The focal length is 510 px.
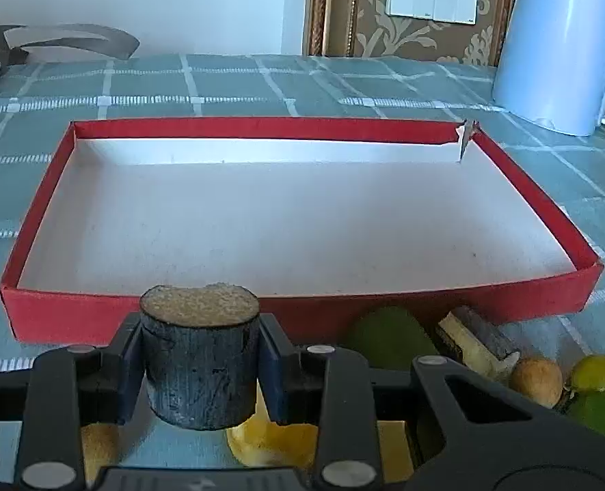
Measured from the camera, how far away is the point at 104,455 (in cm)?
15.7

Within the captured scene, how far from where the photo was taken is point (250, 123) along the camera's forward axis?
1.198 ft

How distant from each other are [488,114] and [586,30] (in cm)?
16.7

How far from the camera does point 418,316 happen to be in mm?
232

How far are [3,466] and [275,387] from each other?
11.9 cm

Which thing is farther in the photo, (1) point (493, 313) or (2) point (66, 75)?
(2) point (66, 75)

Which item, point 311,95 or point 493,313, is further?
point 311,95

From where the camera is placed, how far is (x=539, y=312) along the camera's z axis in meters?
0.27

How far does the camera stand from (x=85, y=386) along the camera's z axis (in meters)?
0.09

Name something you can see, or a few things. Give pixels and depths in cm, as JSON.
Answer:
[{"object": "short dark cylinder", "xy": [199, 362], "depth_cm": 12.7}, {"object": "shallow rectangular red tray", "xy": [539, 295], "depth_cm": 25.4}]

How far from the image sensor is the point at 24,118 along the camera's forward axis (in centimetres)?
40.5

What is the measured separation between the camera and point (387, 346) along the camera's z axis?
20.9cm

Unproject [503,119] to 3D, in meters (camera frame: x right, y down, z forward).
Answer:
(0.239, -0.139, 0.553)

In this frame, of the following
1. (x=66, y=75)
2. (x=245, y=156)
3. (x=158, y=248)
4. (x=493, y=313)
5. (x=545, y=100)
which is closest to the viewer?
(x=493, y=313)

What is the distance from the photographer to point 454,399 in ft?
0.28

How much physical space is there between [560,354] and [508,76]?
16.84 inches

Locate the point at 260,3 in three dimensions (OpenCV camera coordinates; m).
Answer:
(-0.056, -0.381, 0.746)

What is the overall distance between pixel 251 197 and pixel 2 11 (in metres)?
0.59
